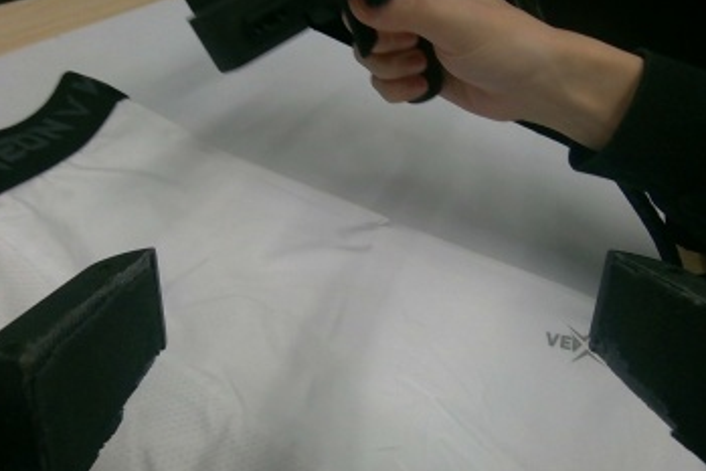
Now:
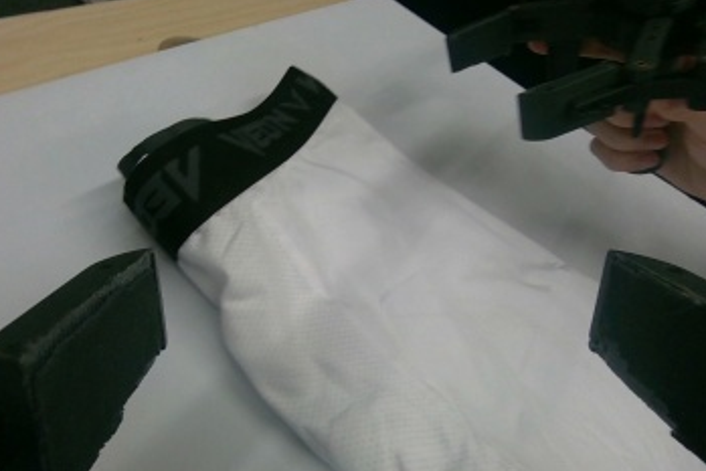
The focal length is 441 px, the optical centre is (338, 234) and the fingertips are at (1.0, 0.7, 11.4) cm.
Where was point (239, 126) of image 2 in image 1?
out of view
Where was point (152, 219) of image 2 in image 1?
out of view
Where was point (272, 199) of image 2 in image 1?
[17, 213]
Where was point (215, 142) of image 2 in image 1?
out of view
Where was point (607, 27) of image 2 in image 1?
out of view
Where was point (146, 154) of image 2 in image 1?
out of view
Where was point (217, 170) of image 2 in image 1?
out of view
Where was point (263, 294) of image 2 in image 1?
out of view
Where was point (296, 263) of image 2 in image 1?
[47, 274]
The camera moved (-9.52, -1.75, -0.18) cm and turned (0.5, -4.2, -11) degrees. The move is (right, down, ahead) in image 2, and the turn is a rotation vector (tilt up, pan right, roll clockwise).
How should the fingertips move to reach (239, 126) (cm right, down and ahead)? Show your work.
In image 1: out of view, so can't triangulate
Estimated depth ≈ 22.5 cm
Right of the camera = (x - centre x) * depth / focal length = (239 - 338) * 22.5 / 441 = -5.1 cm
Down from the camera = (y - centre y) * depth / focal length = (126 - 234) * 22.5 / 441 = -5.5 cm
From the fingertips = (right, down, depth) - fingertips = (-5.1, -5.5, 22.5) - (1.0, 0.7, 11.4) = (-6.1, -6.2, 11.1) cm
Is that point where the fingertips would close? no
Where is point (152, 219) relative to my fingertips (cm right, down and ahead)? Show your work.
In image 1: out of view, so can't triangulate
Estimated depth ≈ 18.6 cm
Right of the camera = (x - centre x) * depth / focal length = (152 - 338) * 18.6 / 441 = -7.8 cm
Down from the camera = (y - centre y) * depth / focal length = (219 - 234) * 18.6 / 441 = -0.6 cm
From the fingertips = (right, down, depth) - fingertips = (-7.8, -0.6, 18.6) - (1.0, 0.7, 11.4) = (-8.8, -1.3, 7.2) cm
Is that point where the fingertips would close? no
